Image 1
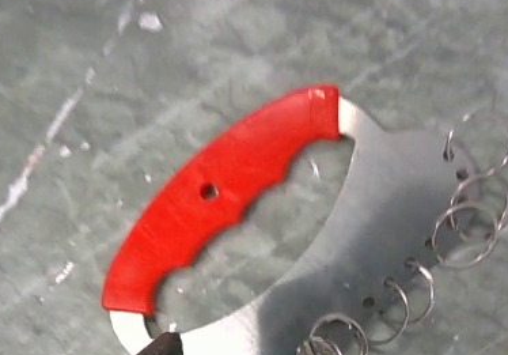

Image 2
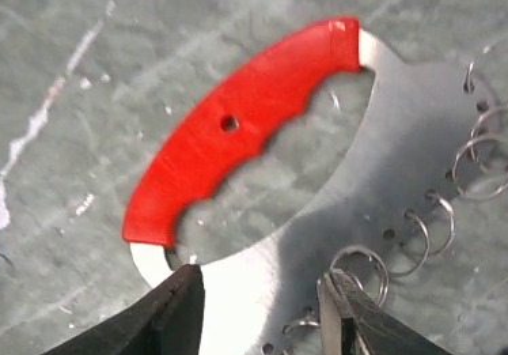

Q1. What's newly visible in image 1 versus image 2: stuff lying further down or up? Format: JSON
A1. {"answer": "up"}

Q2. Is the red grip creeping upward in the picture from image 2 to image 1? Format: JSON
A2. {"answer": "no"}

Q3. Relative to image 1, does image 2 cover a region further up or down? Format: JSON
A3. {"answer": "down"}

